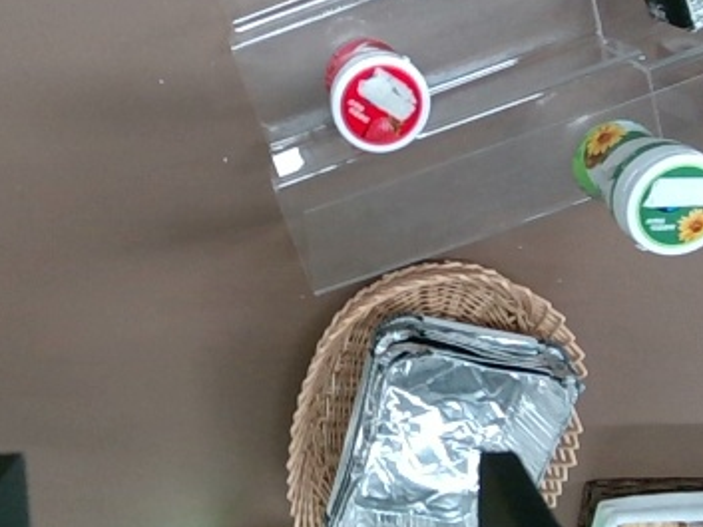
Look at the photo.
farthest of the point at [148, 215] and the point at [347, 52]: the point at [148, 215]
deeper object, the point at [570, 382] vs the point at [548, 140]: the point at [570, 382]
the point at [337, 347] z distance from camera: 62.2 cm
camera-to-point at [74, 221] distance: 59.2 cm
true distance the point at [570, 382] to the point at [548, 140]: 18.9 cm
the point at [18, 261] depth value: 60.1 cm
